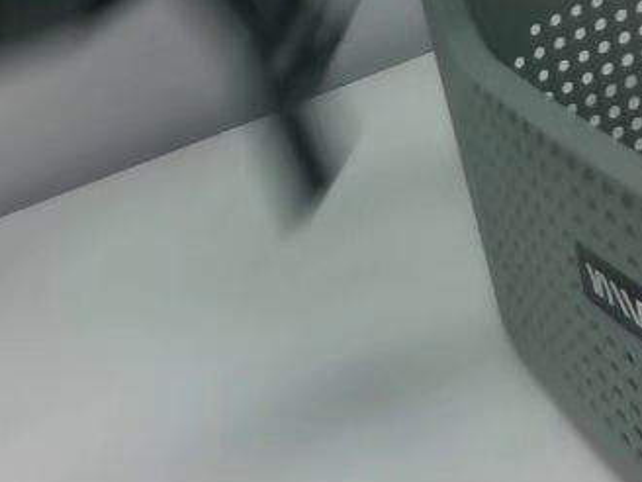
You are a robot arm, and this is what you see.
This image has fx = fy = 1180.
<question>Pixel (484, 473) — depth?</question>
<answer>455 mm</answer>
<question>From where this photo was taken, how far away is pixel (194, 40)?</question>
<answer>781 mm</answer>
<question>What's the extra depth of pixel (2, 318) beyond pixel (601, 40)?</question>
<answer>144 mm</answer>
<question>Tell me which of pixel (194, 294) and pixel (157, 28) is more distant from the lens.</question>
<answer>pixel (157, 28)</answer>
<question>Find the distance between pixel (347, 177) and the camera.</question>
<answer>686 mm</answer>
